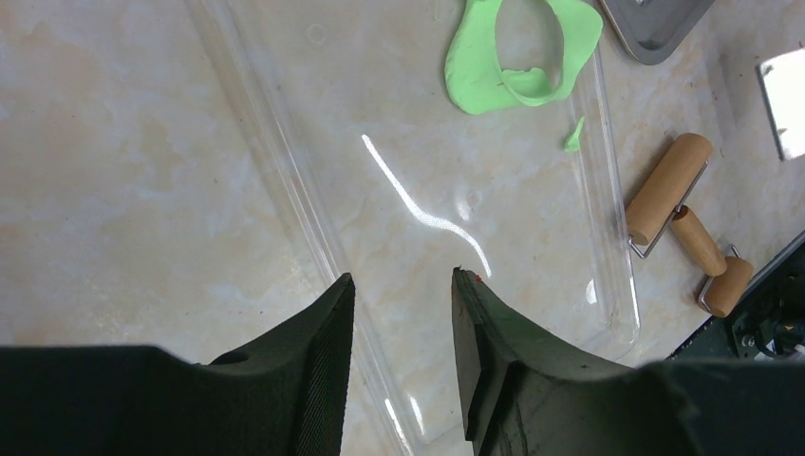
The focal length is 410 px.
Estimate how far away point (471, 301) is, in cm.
11.2
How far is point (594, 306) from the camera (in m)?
0.37
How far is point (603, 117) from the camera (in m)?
0.34
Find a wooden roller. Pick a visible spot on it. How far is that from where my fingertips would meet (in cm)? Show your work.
Where the fingertips would meet: pixel (409, 281), depth ≈ 14.9 cm
Wooden roller: pixel (661, 194), depth ≈ 34.4 cm
Ahead = object depth − fingertip depth = 34.4 − 14.9 = 19.5 cm
Right of the fingertips ≈ 21.3 cm
Down from the fingertips ≈ -4.8 cm
Total distance = √(ahead² + right² + down²) = √(19.5² + 21.3² + (-4.8)²) = 29.3 cm
